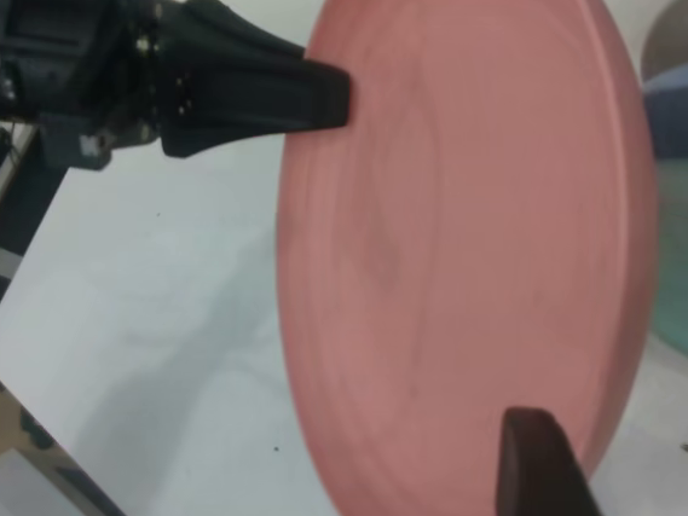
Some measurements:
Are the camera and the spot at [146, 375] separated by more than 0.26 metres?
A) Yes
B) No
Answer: A) Yes
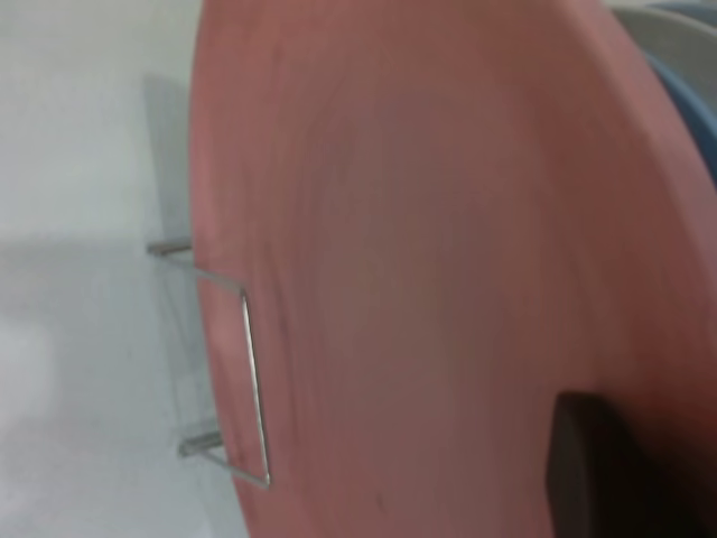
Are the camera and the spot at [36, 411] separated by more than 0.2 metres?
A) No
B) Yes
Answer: B) Yes
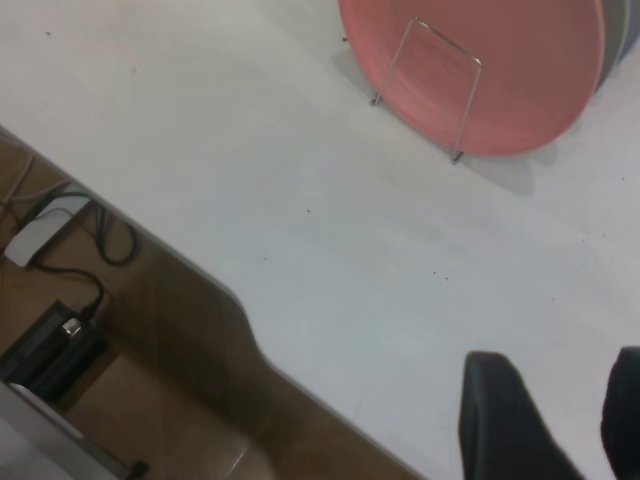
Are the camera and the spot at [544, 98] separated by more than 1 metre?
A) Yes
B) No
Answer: B) No
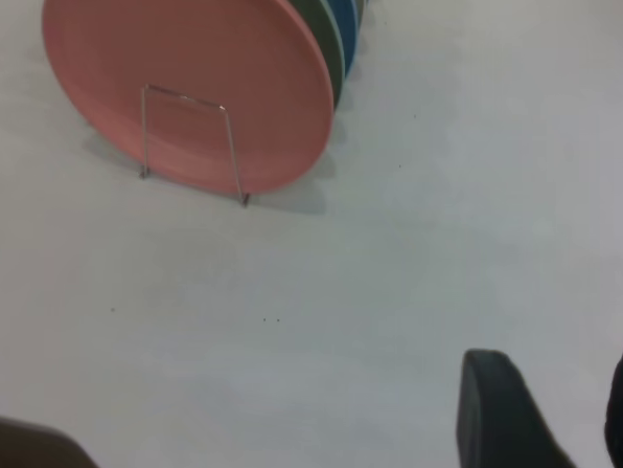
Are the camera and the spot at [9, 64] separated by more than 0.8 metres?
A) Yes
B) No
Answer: B) No
